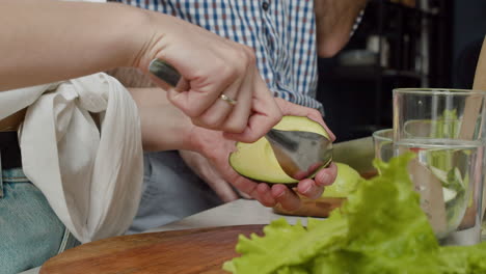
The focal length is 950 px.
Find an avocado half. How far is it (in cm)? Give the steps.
Position in the image: (264, 155)
Edges: (239, 173), (315, 121)
Size in the image = √((315 − 239)² + (173 − 121)²) = 92 px
Physical size ≈ 8.4 cm
Distance from the camera = focal length × physical size ÷ size in the image = 950 × 8.4 ÷ 92 = 86.7 cm
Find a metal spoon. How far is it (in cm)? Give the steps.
Position in the image: (281, 142)
Edges: (151, 63), (325, 165)
Size in the image = √((325 − 151)² + (165 − 63)²) = 202 px
Physical size ≈ 18.1 cm
Distance from the camera = focal length × physical size ÷ size in the image = 950 × 18.1 ÷ 202 = 85.1 cm
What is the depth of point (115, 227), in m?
0.911
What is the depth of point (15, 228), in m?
0.801
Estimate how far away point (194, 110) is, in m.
0.751
